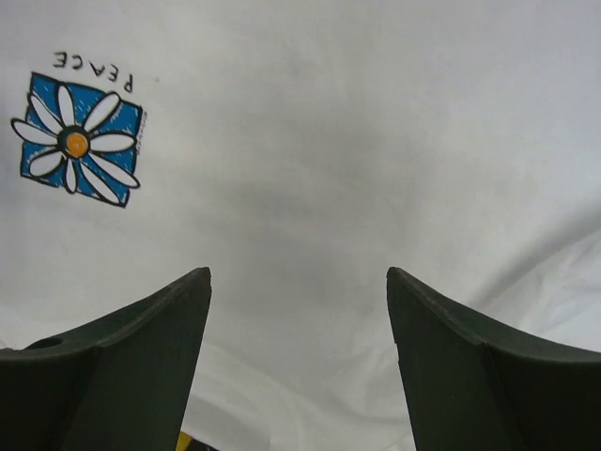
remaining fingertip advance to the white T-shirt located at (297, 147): 9 centimetres
